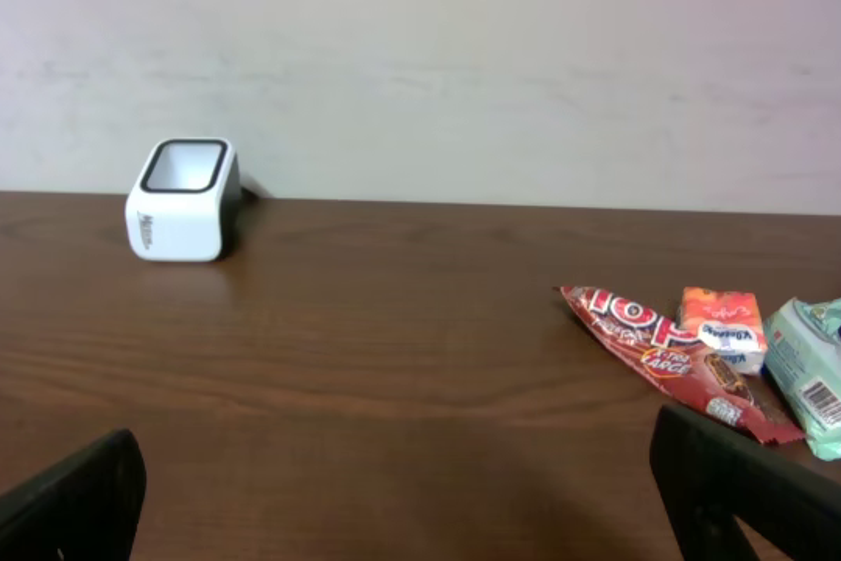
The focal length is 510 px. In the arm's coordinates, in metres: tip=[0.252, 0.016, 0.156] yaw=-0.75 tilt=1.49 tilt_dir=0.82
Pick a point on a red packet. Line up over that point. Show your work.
Red packet: at (654, 351)
Spot straight below the gripper: below the picture
Offset right in the picture ≈ 0.190 m
Offset up in the picture ≈ 0.218 m
Picture right, in the arm's axes = (cos(yaw), sin(yaw)) = (cos(-0.75), sin(-0.75)) = (0.732, -0.682)
Picture up, in the arm's axes = (-sin(yaw), cos(yaw)) = (0.682, 0.732)
Move = offset right × picture right + offset up × picture up = 0.190 × (0.732, -0.682) + 0.218 × (0.682, 0.732) = (0.288, 0.030) m
Goal = tip + move = (0.252, 0.016) + (0.288, 0.030) = (0.540, 0.046) m
Length of the move = √(0.288² + 0.030²) = 0.290 m
Lined up before moving (within 0.02 m)? 0.290 ≥ 0.02, so no
